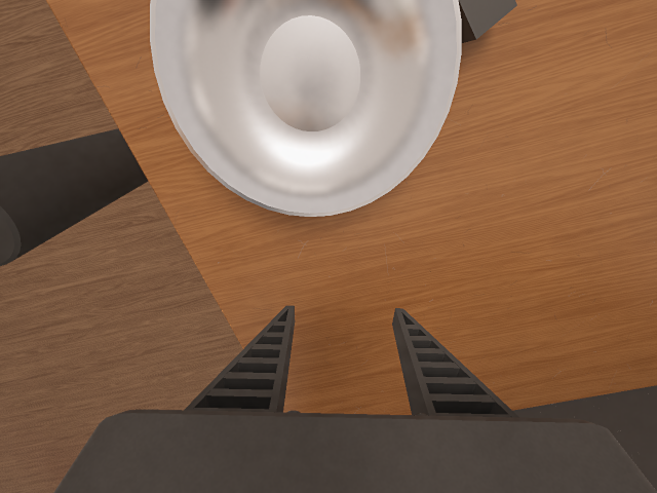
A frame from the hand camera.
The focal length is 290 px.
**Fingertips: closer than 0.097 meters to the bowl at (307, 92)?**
no

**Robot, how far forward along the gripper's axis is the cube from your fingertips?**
0.139 meters

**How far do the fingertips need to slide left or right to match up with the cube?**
0.092 meters to the right

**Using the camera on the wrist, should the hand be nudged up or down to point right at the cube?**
up

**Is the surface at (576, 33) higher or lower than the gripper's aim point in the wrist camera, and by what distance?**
0.122 meters up

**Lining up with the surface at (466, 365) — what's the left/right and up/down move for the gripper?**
0.181 meters to the right; 0.248 meters down

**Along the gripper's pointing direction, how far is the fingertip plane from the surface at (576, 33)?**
0.171 meters

